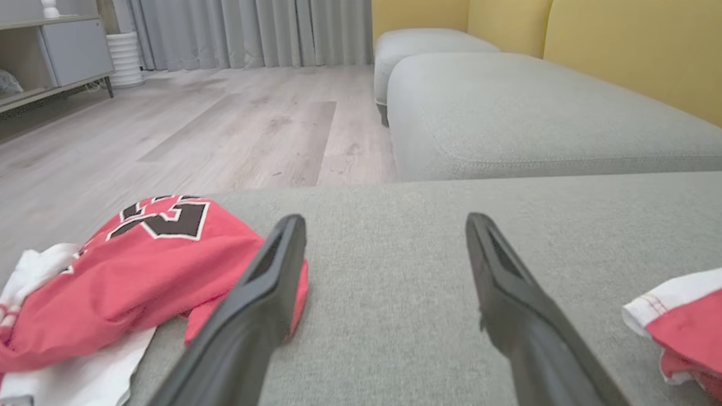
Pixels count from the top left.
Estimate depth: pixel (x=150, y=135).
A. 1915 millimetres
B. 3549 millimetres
A
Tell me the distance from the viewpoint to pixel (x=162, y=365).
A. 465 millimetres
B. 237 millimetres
B
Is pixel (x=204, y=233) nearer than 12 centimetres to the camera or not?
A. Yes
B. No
B
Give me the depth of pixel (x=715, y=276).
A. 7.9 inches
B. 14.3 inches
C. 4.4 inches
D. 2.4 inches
A
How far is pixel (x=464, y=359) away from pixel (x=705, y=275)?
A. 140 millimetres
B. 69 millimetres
A
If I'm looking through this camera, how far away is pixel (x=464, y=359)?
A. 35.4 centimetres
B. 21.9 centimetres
B
